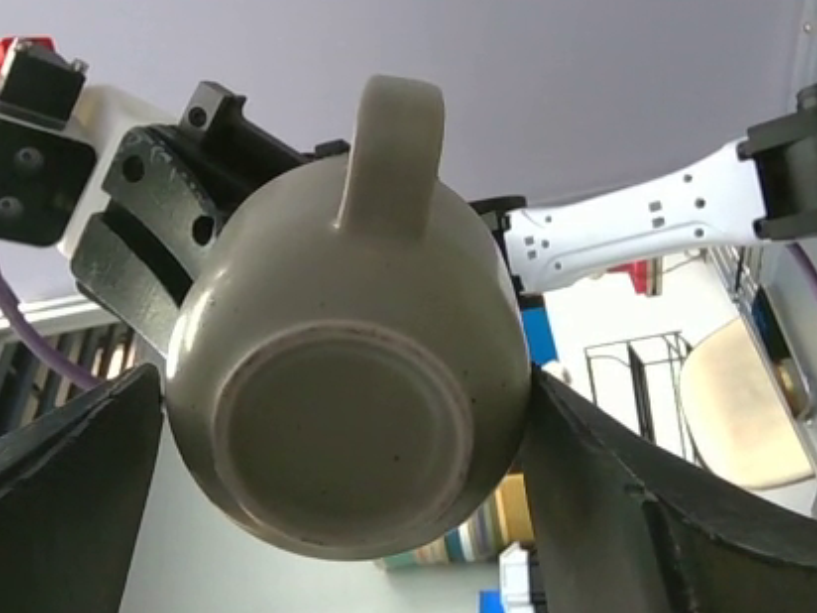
**Question:** Width of the mug greater than 9.7 cm?
(a) No
(b) Yes
**Answer:** (a)

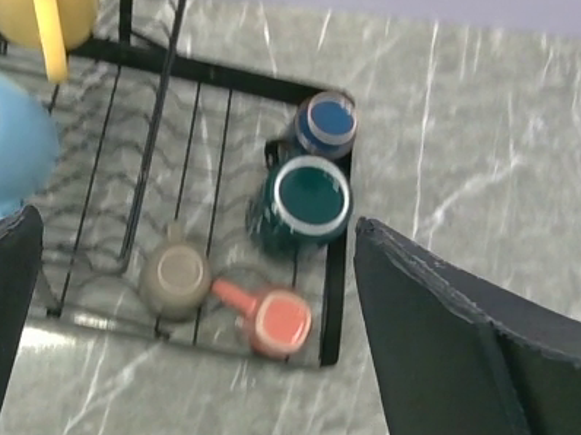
**Question:** Width of the teal cup at pixel (x=298, y=213) greater than 4.4 cm?
(a) Yes
(b) No
**Answer:** (a)

